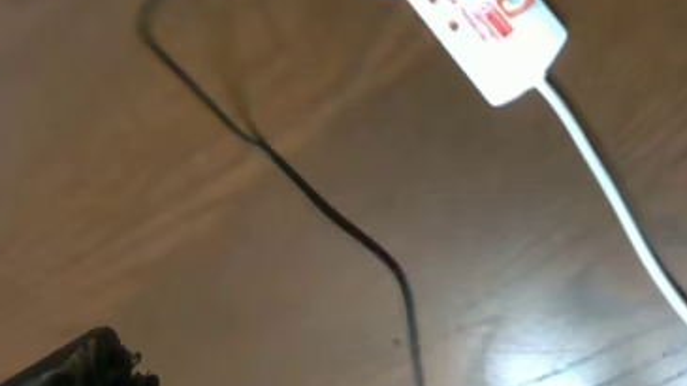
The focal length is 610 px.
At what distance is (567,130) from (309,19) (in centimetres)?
19.6

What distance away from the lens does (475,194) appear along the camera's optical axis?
0.412m

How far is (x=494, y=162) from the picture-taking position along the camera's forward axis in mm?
404

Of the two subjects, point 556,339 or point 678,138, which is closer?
point 678,138

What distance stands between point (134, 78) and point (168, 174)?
7.9cm

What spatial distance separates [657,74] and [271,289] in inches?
12.31

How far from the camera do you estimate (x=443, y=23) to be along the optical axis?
0.379 m

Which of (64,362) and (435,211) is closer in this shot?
(64,362)

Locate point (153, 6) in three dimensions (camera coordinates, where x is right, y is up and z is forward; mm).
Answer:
(-144, 143, 474)

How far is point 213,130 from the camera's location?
1.554ft

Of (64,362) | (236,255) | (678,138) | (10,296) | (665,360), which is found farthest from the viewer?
(10,296)

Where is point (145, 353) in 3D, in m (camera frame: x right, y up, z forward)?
(-0.157, -0.128, 0.529)

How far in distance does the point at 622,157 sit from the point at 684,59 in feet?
0.236

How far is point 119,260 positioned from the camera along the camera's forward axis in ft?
1.715

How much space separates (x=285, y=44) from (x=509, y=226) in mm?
205

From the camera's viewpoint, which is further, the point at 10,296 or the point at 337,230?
the point at 10,296

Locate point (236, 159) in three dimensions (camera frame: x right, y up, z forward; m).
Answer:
(-0.079, 0.026, 0.471)

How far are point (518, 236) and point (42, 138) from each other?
0.392 metres

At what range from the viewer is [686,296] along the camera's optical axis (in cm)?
37.5

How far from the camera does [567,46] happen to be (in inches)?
14.74

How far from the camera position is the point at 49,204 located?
1.764ft

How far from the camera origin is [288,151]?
0.455 m

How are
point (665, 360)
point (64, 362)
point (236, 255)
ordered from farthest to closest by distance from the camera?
point (236, 255)
point (665, 360)
point (64, 362)
